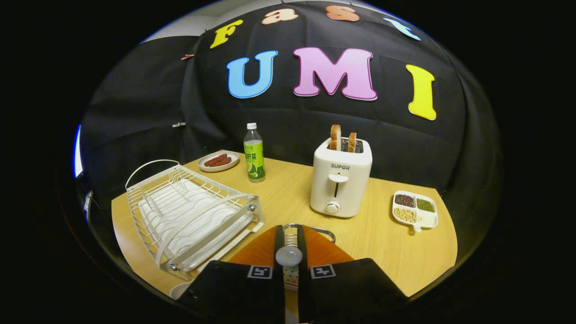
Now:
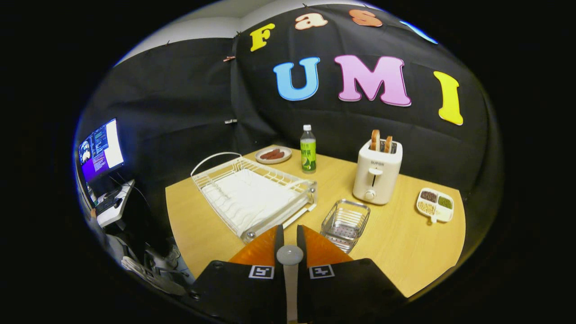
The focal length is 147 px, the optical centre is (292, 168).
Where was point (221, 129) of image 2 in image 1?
[168, 133]
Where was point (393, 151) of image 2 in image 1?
[359, 150]
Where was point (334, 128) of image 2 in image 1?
[286, 128]
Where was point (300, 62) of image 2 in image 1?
[256, 56]
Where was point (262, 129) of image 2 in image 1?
[210, 132]
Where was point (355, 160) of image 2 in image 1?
[311, 163]
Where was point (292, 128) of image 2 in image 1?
[240, 129]
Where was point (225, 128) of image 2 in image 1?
[173, 132]
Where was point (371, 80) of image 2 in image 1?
[332, 72]
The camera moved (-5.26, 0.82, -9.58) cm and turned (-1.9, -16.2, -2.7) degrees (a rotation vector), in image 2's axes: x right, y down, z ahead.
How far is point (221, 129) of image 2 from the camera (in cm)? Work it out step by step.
Match in image 1: (168, 133)
Lens distortion: too large to triangulate
Depth by eye ≈ 103.2 cm
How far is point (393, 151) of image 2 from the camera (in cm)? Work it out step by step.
Match in image 1: (359, 150)
Lens distortion: too large to triangulate
Depth by eye ≈ 35.2 cm
